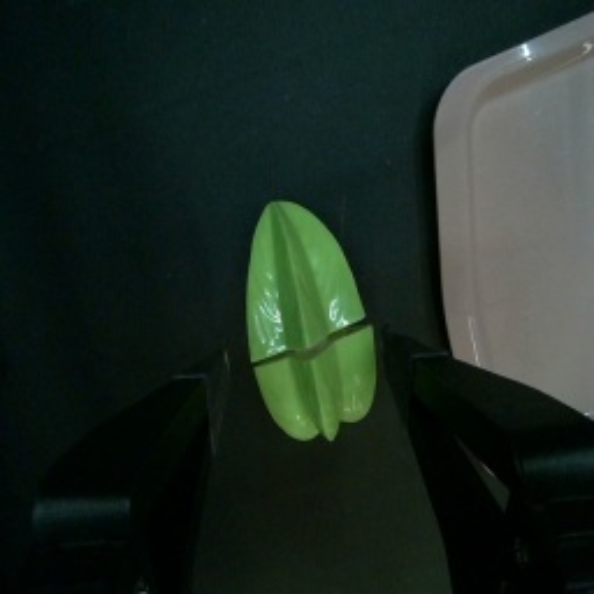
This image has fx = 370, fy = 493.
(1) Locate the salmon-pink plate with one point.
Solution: <532, 212>
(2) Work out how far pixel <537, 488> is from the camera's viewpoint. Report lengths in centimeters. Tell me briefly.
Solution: The depth is 7.2 cm.
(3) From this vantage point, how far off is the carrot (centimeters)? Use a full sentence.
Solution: I can't answer that: there isn't a carrot in the photo.
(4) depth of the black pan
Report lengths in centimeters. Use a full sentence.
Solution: I can't tell, because I don't see any black pan.
